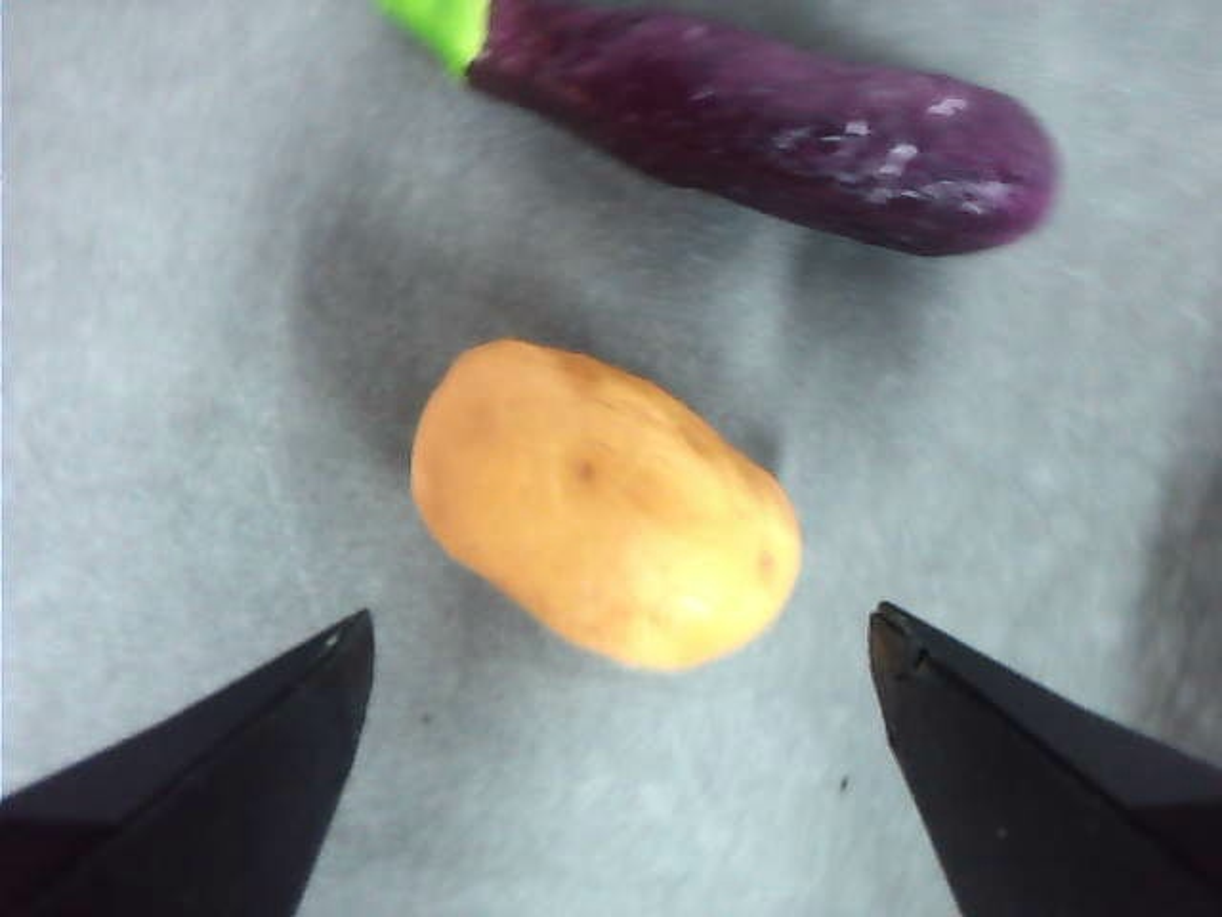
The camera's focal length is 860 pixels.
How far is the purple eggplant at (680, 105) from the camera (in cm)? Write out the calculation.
True size ≈ 15.9 cm
Endpoints: (434, 47), (1053, 194)
Size in pixels = √((1053 − 434)² + (194 − 47)²) = 636 px
Depth = focal length × true size ÷ size in pixels = 860 × 15.9 ÷ 636 = 21.5 cm
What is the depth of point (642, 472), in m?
0.178
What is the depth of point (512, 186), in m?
0.225
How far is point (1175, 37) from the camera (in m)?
0.268
